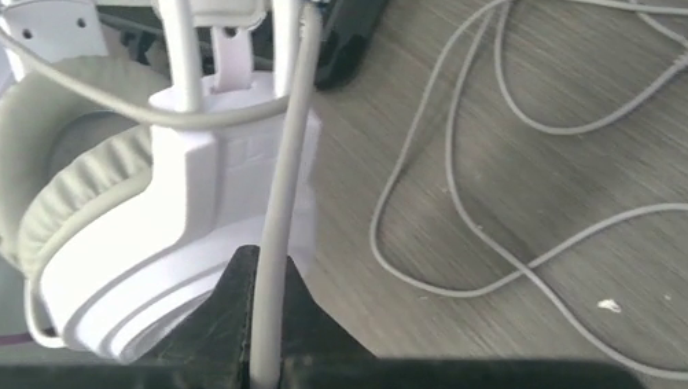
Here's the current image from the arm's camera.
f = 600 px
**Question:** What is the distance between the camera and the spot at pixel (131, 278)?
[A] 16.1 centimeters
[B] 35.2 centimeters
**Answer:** A

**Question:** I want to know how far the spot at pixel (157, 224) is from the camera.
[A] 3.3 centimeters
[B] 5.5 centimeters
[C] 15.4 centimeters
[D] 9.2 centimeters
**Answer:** C

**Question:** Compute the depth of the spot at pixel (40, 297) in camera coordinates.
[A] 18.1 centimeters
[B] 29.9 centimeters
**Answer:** A

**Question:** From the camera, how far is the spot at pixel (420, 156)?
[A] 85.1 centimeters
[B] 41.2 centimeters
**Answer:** B

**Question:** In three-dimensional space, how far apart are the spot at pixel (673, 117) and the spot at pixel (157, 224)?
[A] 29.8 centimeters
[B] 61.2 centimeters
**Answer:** A

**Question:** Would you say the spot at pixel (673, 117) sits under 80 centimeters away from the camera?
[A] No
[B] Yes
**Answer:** B

